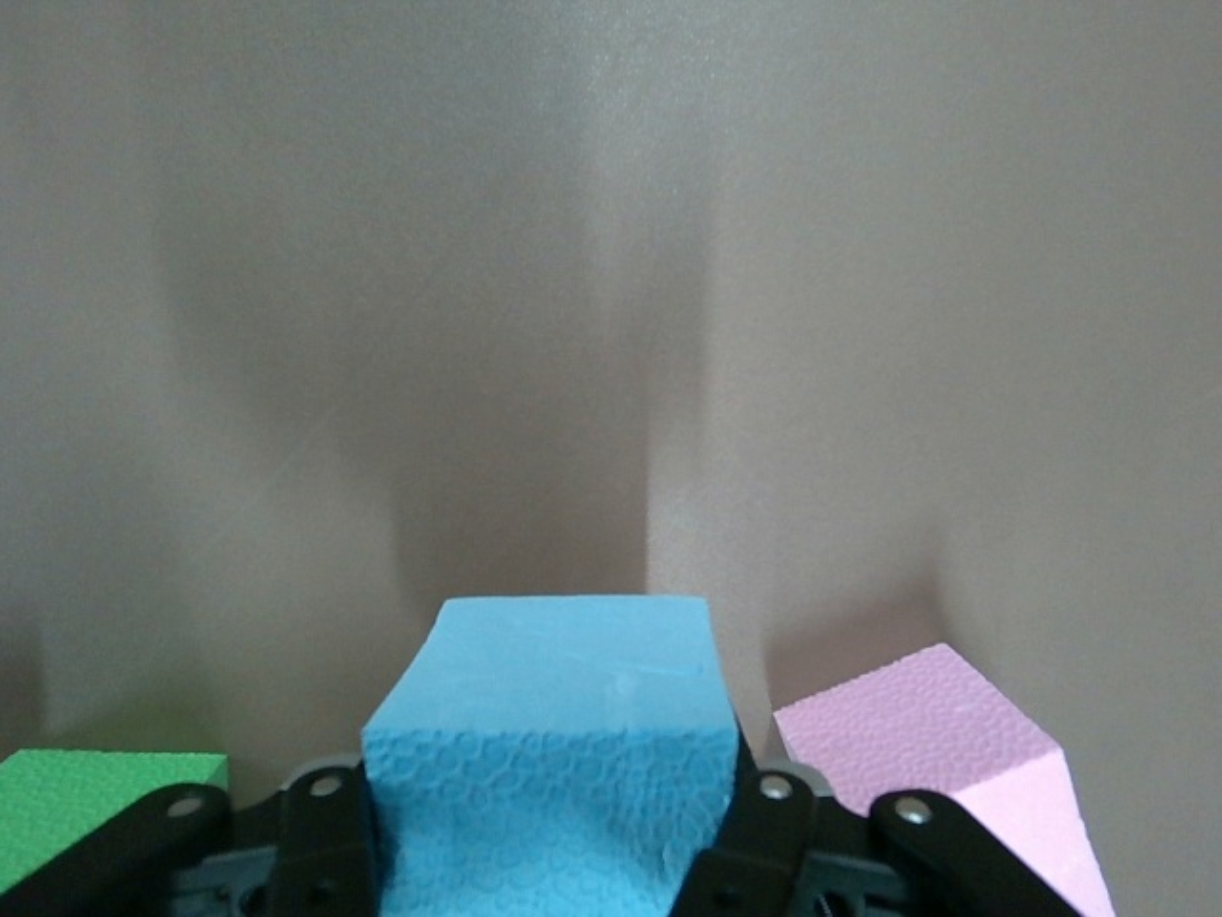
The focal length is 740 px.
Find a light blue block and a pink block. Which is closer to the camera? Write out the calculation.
Light blue block: pixel (554, 744), depth ≈ 11.2 cm
Pink block: pixel (919, 725), depth ≈ 20.7 cm
Compare the depths: 11.2 < 20.7
Closer to the camera: light blue block
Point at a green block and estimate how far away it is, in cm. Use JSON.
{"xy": [58, 793], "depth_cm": 20.3}
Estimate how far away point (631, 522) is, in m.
0.220
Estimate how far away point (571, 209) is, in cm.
20.1
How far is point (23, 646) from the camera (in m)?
0.213
